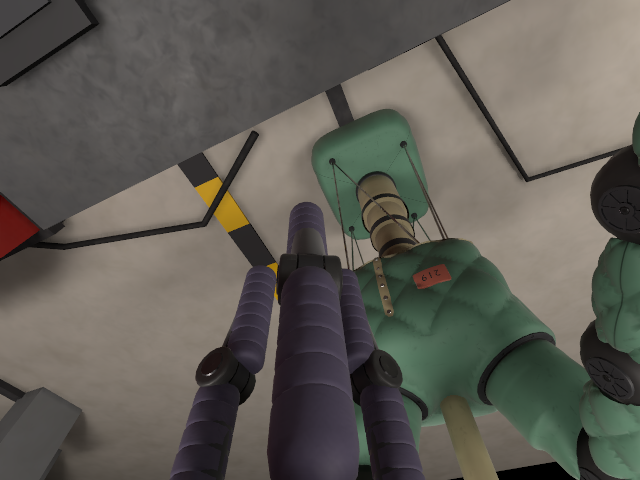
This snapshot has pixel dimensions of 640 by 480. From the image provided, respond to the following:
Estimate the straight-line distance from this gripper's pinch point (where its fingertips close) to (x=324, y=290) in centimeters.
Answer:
6.3

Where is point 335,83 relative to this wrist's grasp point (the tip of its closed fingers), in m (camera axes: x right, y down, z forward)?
(0.032, -0.271, 0.376)

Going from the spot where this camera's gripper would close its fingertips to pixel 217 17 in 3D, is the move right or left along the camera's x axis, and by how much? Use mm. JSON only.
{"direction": "left", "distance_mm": 144}

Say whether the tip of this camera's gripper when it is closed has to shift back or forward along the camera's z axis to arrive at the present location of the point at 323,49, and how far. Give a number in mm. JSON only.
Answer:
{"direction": "forward", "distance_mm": 350}

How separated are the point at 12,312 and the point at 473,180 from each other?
2.957m

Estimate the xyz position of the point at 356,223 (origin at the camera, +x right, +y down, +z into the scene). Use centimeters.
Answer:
(17.1, -7.7, 145.1)

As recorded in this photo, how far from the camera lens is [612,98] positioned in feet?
4.390

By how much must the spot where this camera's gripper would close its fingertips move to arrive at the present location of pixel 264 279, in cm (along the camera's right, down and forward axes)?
(-1.7, 0.2, 0.3)

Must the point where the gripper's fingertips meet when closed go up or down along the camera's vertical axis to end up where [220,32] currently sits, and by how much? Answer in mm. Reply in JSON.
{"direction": "up", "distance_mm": 328}

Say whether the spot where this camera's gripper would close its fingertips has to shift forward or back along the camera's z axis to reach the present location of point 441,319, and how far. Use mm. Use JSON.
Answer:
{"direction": "forward", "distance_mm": 403}

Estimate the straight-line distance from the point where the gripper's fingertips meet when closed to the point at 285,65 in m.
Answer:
0.467

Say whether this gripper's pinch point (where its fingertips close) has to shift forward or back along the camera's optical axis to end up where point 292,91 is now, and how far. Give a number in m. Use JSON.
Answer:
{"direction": "forward", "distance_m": 0.383}

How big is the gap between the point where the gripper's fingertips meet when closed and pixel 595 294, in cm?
35.1

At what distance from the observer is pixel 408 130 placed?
1.237 meters

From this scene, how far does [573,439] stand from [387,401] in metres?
0.509

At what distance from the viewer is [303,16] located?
1.497 feet

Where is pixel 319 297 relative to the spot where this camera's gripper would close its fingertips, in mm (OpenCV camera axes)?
(7, -3, -65)

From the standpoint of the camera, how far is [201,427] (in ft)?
0.279

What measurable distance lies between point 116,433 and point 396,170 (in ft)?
11.751

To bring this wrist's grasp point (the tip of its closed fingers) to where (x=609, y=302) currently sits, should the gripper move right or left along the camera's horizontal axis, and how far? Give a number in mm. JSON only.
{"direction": "right", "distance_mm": 295}
